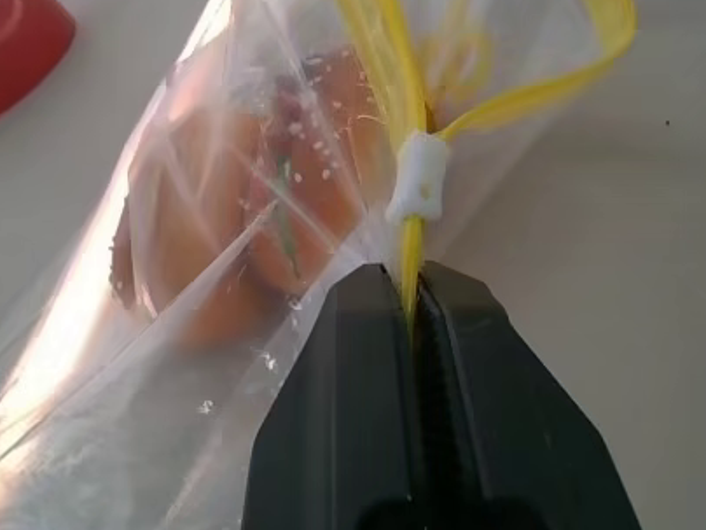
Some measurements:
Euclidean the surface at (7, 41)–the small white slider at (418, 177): 374 mm
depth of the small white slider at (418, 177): 93 mm
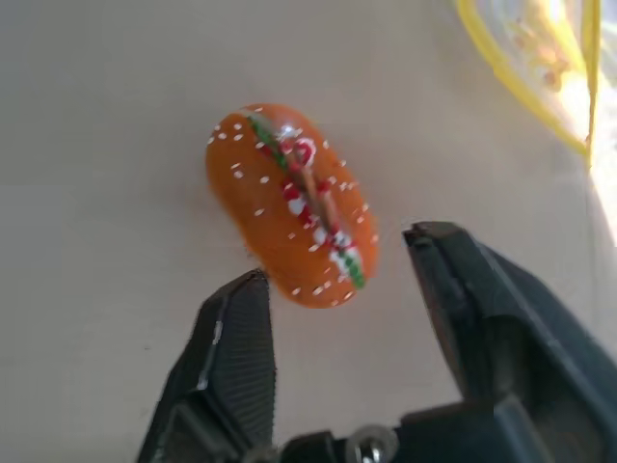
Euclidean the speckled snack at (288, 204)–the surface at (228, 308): 51 mm
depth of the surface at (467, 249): 72 mm
